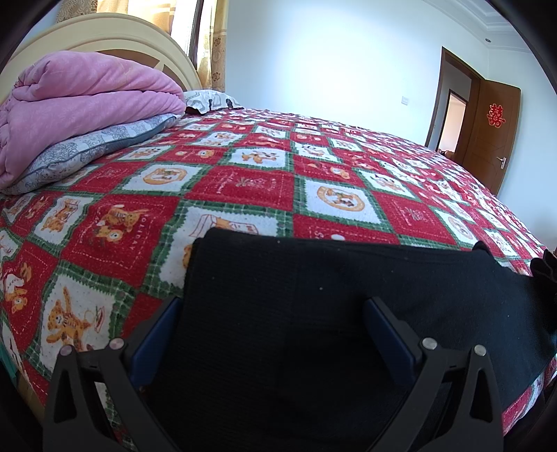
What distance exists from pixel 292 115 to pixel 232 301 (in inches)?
47.14

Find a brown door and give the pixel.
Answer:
[494,136]

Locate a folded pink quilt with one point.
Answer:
[77,101]

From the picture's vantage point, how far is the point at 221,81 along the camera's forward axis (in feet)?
4.50

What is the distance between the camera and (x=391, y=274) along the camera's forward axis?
0.11 metres

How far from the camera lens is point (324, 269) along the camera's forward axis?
109 mm

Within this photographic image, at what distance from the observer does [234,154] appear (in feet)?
0.94

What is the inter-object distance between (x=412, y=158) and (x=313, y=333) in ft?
2.64

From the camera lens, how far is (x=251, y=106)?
1.97 meters

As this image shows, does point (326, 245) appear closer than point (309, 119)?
Yes

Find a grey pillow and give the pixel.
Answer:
(87, 150)

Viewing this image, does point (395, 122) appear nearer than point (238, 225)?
No

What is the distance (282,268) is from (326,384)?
0.06 metres

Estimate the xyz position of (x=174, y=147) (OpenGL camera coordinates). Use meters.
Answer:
(-0.166, 0.152, -0.312)

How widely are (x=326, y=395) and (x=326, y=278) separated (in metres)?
0.06

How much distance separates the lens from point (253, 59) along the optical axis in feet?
5.39

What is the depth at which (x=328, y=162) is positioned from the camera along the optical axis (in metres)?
0.32

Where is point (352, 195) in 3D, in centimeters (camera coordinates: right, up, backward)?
(9.0, 4.7, -22.5)

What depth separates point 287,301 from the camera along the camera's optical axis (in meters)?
0.10

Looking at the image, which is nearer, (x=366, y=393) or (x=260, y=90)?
(x=366, y=393)
